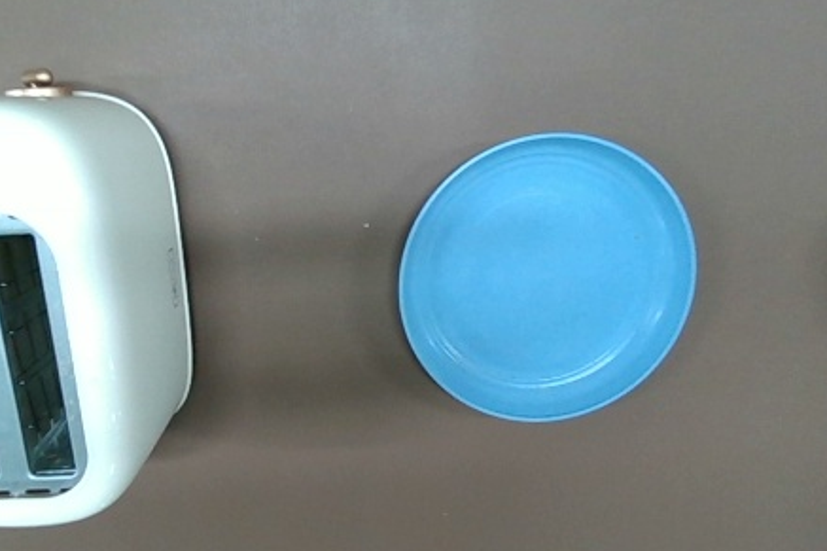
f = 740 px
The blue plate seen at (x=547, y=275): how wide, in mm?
About 197mm.
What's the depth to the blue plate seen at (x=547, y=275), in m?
That's 0.509m.
